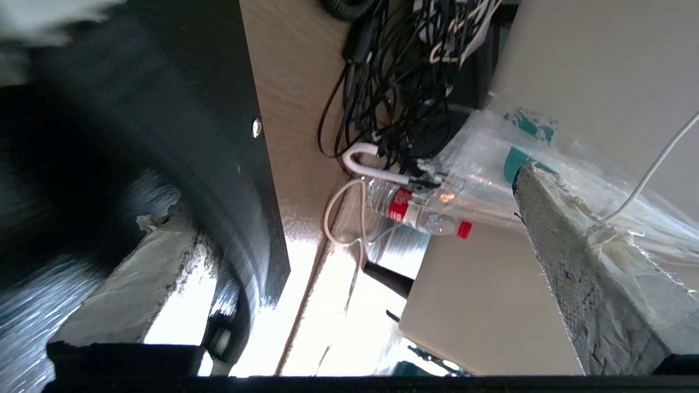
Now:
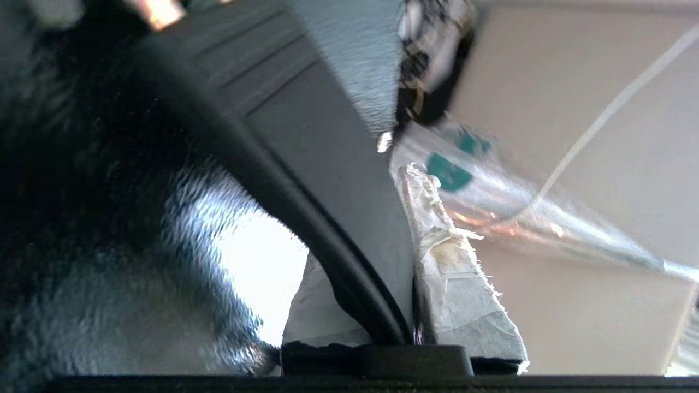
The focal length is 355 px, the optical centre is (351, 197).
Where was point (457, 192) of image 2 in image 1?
hidden
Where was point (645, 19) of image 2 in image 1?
out of view
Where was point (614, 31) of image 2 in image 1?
out of view
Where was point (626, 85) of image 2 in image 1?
out of view
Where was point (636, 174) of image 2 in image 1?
out of view
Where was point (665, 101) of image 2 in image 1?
out of view
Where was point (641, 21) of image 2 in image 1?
out of view
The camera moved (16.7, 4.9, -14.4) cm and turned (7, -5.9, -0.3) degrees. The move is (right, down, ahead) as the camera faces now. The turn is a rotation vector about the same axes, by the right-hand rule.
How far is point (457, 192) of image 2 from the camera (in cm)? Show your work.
In image 1: hidden, so can't triangulate
Depth by eye ≈ 64.2 cm
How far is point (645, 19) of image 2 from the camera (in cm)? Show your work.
In image 1: out of view, so can't triangulate
Depth by eye ≈ 72.2 cm
